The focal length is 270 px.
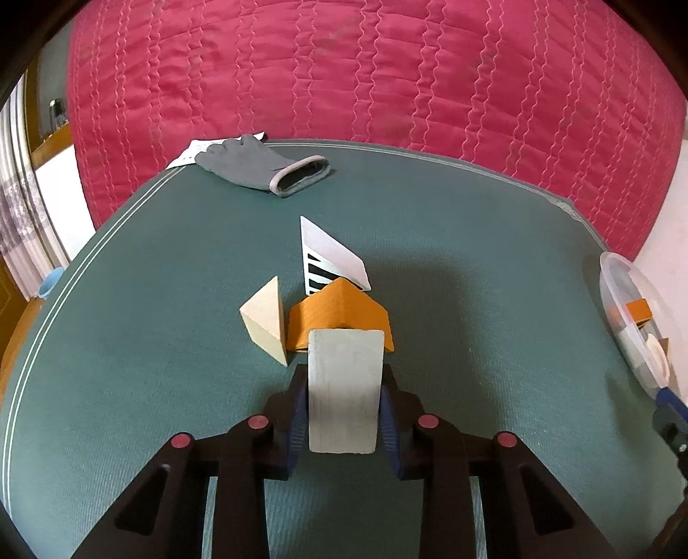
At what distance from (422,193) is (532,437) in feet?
0.863

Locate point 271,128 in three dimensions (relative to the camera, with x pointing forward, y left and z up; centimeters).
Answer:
(37.1, 12.6, 29.7)

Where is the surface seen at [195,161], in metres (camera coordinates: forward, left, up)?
(0.297, 0.215, 0.202)

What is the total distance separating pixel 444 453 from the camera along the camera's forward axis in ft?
0.203

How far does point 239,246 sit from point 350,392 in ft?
0.489

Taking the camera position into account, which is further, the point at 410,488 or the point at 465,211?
the point at 465,211

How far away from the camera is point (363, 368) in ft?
0.333

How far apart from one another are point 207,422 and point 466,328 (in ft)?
0.527

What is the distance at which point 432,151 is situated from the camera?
0.394 m

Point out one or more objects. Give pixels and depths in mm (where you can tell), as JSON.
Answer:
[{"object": "pink quilted cover", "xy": [366, 72]}, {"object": "green table", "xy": [128, 344], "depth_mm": 129}, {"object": "grey glove", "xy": [257, 165], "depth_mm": 262}, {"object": "orange roof-shaped block", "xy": [339, 316], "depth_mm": 124}, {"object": "white rectangular block", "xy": [345, 389], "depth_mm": 102}, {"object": "cream triangular block", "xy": [264, 326], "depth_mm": 114}]

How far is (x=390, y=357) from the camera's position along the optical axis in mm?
142

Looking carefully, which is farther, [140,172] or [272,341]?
[140,172]

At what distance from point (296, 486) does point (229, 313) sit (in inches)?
4.20

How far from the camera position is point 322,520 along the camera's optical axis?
86 mm

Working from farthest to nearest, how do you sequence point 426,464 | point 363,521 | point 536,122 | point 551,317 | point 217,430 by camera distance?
point 536,122 > point 551,317 > point 217,430 > point 363,521 > point 426,464

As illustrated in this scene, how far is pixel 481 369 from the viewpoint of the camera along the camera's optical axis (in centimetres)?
14.0

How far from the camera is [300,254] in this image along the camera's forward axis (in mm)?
192

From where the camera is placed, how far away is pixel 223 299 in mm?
159
